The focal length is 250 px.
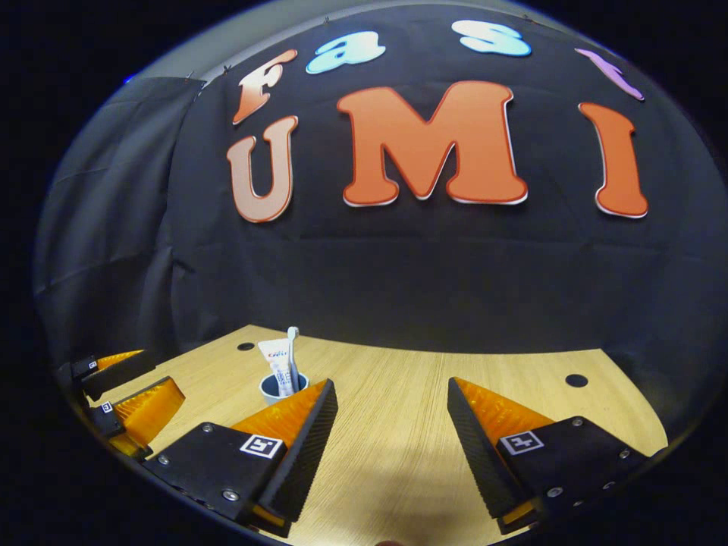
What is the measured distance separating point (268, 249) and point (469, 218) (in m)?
0.444

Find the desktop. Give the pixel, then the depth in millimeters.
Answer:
(393, 455), 264 millimeters

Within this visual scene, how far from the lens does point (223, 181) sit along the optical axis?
57.7 centimetres

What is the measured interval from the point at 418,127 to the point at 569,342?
1.934ft

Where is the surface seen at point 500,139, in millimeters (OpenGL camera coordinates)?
(232, 276, -336)

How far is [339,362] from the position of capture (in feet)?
1.809

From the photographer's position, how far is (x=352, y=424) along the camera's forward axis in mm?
347

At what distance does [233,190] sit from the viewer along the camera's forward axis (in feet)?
1.882

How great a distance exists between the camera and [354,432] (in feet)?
1.067

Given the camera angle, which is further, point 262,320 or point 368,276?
point 262,320

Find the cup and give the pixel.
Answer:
[271,388]

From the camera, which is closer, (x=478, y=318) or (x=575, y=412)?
(x=575, y=412)

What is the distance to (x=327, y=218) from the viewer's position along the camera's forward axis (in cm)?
49.4

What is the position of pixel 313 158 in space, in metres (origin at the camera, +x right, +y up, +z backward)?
(-0.108, 0.272, -0.468)

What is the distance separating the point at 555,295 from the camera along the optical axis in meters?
0.383

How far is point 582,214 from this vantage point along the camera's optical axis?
12.62 inches

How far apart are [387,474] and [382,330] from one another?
35.3 cm

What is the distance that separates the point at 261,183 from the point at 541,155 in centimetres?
58.8

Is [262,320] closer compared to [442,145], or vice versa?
[442,145]
